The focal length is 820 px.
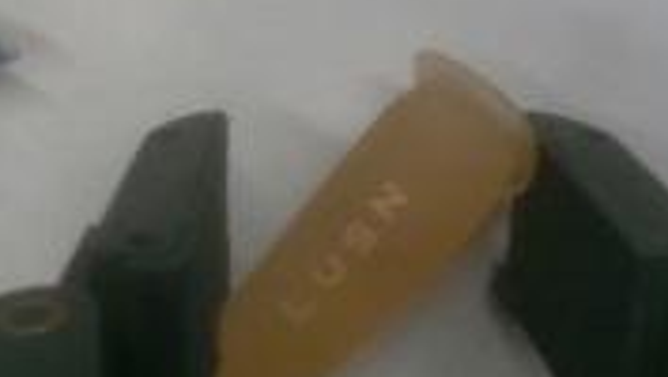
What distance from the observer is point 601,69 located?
11.6 centimetres

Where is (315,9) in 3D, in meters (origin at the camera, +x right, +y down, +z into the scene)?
(-0.003, -0.026, 0.116)

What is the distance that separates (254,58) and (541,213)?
48mm

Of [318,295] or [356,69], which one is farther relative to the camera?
[356,69]

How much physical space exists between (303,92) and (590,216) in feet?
0.162

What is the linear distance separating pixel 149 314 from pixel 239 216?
0.043 metres

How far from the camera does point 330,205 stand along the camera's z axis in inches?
3.30

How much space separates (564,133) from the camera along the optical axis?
88 millimetres

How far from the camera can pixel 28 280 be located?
0.357ft

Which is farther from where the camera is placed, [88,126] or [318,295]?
[88,126]

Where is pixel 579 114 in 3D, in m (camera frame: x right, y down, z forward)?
(0.034, -0.010, 0.115)

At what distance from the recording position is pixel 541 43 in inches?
4.58

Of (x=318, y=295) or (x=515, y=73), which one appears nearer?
(x=318, y=295)

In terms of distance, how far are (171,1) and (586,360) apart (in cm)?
7.3

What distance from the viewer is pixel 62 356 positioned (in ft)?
0.200

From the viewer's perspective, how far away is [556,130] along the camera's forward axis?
8.9 cm

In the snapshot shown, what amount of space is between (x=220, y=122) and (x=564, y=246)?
4.8cm

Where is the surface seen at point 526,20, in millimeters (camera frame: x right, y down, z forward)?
(27, -24, 117)

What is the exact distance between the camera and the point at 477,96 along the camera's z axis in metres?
0.084

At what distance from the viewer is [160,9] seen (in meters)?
0.115
